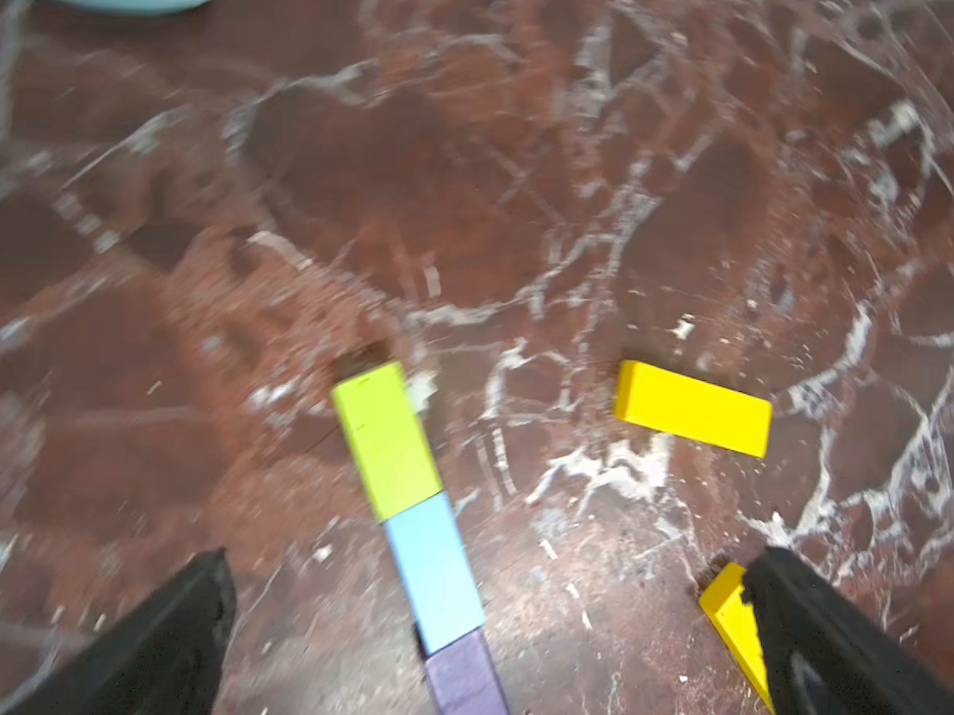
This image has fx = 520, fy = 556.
Distance and direction, both horizontal and vertical, from the gripper's aim to the purple block located at x=461, y=669 in centimeters?
Answer: Left by 1.4 cm / down by 16.4 cm.
How far to the left or right of where the gripper is pointing is the light blue block located at x=426, y=541 in centimeters?
Answer: Left by 3.0 cm.
How far off is the lime green block located at x=379, y=422 from the hand's fingertips in centimeters?
Answer: 14.8 cm.
How far ahead, along the approach direction, is the light blue block located at x=426, y=541 from the gripper fingers in centimeters?
Answer: 9.8 cm.
